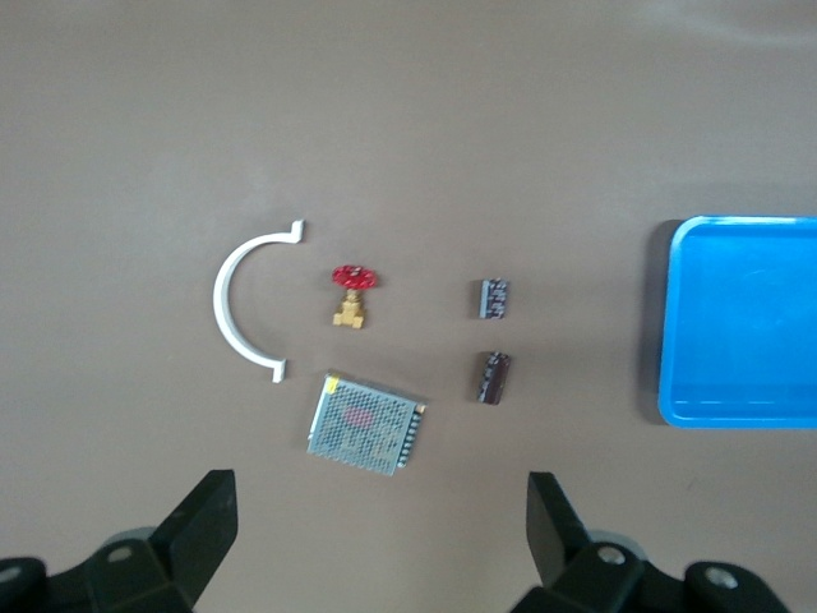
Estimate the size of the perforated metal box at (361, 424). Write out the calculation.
Actual size ≈ 12.8 cm
Edge pixels: (316, 410), (414, 440)
Size in pixels = √((414 - 316)² + (440 - 410)²) = 102 px
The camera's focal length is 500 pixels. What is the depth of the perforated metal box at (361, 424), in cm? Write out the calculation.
Distance = focal length · actual size / size in pixels = 500 · 12.8 / 102 = 62.7 cm
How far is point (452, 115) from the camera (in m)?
0.598
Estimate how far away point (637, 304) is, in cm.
63.1
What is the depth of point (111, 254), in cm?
61.0
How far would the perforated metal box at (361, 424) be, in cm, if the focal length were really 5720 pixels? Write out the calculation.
Distance = focal length · actual size / size in pixels = 5720 · 12.8 / 102 = 717.8 cm
